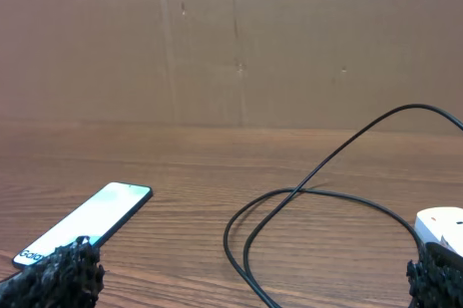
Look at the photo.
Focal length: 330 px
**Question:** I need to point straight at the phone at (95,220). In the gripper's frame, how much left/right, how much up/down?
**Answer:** You'd move 20.5 centimeters to the left and 18.4 centimeters down.

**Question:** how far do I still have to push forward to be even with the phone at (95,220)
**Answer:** Around 24.4 centimeters forward.

